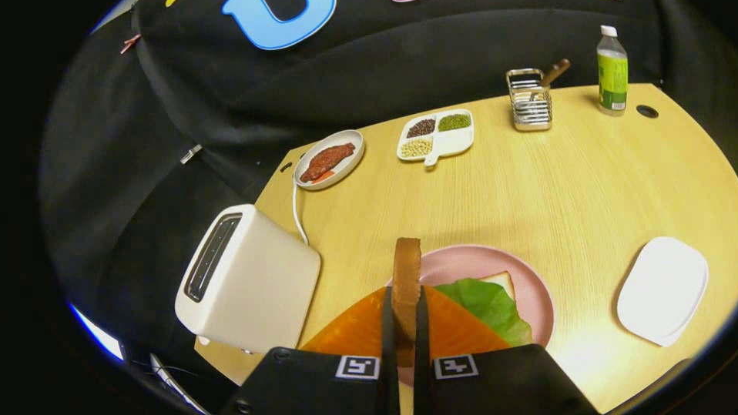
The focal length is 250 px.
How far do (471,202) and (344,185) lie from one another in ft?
0.933

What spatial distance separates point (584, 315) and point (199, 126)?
1.161 metres

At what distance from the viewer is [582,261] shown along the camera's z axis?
0.678 feet

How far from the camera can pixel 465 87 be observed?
539mm

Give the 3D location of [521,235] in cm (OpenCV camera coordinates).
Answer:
(18.8, 4.3, 27.4)

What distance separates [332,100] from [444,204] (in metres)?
0.500

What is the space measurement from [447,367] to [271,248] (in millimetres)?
292

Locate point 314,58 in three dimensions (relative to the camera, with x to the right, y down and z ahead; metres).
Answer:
(-0.163, -0.442, 0.549)

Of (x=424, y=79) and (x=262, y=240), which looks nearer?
(x=262, y=240)

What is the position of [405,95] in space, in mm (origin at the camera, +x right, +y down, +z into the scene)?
(88, -339, 600)

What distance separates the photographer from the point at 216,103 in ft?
2.346

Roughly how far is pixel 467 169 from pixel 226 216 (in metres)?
0.385

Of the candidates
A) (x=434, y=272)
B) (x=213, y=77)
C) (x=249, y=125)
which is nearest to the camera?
(x=434, y=272)

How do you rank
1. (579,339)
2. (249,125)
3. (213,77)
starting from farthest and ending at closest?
(249,125) > (213,77) > (579,339)

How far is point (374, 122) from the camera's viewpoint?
701mm

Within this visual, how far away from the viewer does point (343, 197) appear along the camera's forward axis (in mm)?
513

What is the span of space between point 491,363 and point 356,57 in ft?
2.243

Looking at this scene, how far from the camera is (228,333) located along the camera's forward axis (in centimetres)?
22.6

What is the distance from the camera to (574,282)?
0.651 feet

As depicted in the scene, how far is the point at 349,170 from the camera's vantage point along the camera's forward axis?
1.791 feet

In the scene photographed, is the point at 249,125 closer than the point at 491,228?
No

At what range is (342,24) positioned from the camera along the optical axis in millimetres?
451
